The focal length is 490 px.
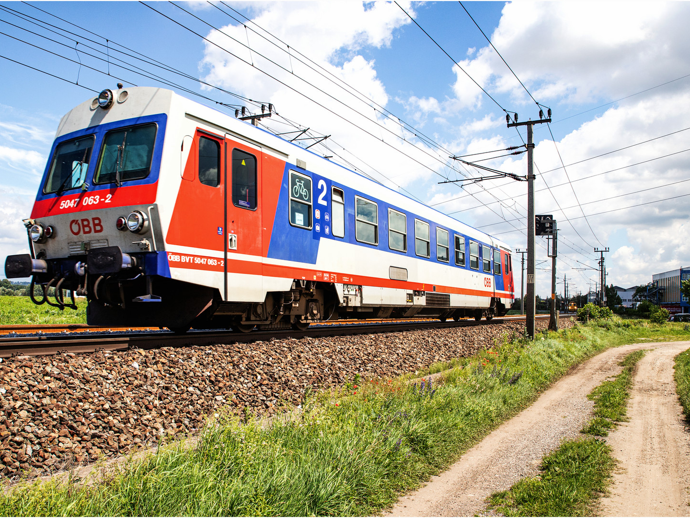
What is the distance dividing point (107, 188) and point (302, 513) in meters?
5.63

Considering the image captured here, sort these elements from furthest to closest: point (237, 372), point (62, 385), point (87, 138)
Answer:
1. point (87, 138)
2. point (237, 372)
3. point (62, 385)

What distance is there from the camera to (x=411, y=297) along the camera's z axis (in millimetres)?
14831

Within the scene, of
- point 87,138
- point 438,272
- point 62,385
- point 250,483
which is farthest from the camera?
point 438,272

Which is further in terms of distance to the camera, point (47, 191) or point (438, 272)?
point (438, 272)

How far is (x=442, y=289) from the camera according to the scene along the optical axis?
17103 millimetres

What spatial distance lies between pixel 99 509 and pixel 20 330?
28.6 ft

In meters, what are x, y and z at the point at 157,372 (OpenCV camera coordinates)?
(-2.24, 1.35, 5.74)

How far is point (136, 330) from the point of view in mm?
11558

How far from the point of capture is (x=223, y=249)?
7.82 metres

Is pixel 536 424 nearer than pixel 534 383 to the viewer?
Yes

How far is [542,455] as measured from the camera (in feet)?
19.8

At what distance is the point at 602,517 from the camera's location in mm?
4343

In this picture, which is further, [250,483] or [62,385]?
[62,385]

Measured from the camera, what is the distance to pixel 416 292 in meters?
15.1

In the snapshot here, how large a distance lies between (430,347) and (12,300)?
29.6 metres

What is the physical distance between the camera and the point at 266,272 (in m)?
8.79

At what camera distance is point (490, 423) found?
7.36m

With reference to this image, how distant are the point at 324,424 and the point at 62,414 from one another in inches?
101

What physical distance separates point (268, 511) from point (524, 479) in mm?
2785

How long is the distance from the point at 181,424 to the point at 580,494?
13.0 feet

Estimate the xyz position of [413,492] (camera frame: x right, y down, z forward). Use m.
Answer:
(0.65, 2.26, 4.84)

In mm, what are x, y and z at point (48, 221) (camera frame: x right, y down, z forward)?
(-4766, -598, 7632)
